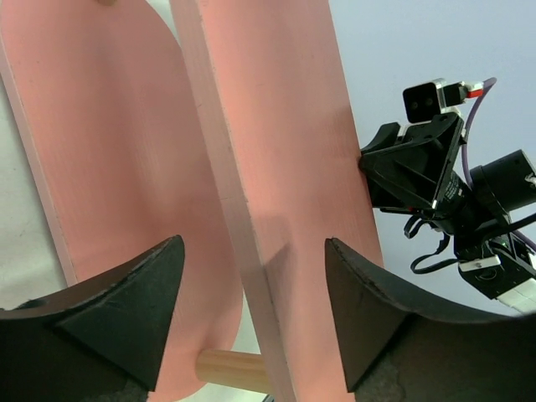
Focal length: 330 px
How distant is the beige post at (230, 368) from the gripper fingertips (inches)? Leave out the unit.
7.6
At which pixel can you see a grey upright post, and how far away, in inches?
Not in frame
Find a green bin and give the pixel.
No green bin in view
